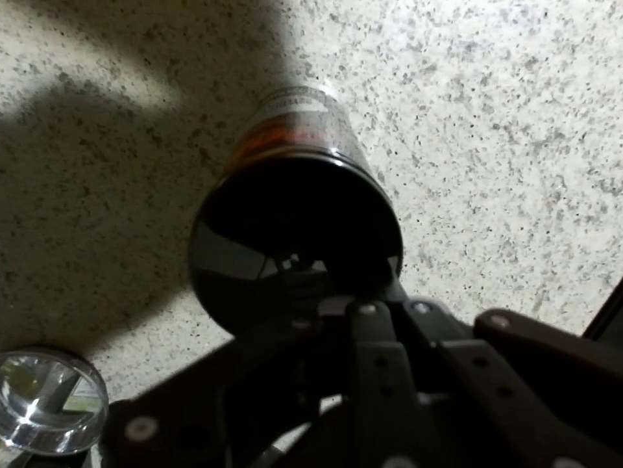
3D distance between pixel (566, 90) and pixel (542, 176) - 7 cm
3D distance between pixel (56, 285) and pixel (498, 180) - 39 cm
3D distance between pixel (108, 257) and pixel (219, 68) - 19 cm
